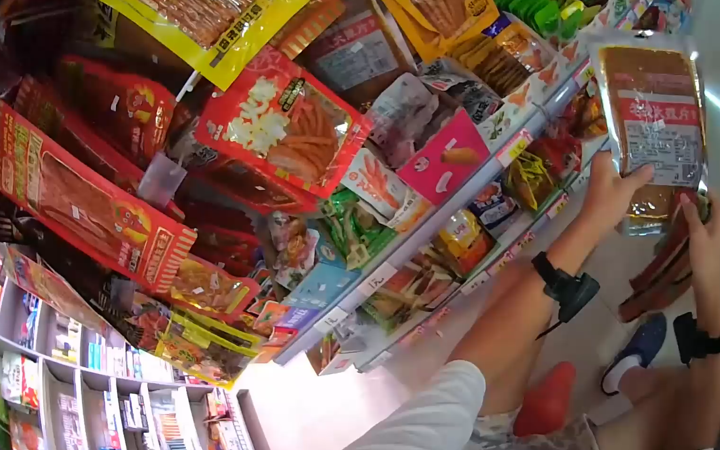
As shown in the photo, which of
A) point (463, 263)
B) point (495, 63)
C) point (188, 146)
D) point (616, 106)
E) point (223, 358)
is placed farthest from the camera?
point (463, 263)

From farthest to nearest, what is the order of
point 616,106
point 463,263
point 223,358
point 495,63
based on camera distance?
point 463,263
point 223,358
point 495,63
point 616,106

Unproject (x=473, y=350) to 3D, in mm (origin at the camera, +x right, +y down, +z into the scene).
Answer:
(154, 175, 356)

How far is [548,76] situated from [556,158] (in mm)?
299

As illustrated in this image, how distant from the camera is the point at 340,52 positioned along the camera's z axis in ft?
1.464

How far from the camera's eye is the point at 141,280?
35.3 cm

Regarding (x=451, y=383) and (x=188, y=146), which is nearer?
(x=451, y=383)

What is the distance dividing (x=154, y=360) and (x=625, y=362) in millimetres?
2253

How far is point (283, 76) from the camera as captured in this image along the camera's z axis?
1.162ft

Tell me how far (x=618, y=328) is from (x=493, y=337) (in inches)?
29.67

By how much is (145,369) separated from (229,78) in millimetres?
1873

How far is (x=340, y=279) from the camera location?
23.44 inches

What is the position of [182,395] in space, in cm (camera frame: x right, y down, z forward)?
(-107.6, 99.4, 126.4)

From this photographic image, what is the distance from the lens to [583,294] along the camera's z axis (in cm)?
29.0

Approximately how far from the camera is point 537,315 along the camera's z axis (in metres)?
0.303

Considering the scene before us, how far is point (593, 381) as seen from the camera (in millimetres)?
668

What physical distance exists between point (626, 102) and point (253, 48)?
17.43 inches

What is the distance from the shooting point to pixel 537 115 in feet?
1.550

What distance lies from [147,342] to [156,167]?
483 millimetres

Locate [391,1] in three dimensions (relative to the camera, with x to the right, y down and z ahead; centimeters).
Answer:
(3.9, -34.0, 34.5)

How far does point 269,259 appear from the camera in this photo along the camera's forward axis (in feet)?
2.204

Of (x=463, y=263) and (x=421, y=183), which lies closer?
(x=421, y=183)

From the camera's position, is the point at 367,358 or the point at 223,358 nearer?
the point at 223,358
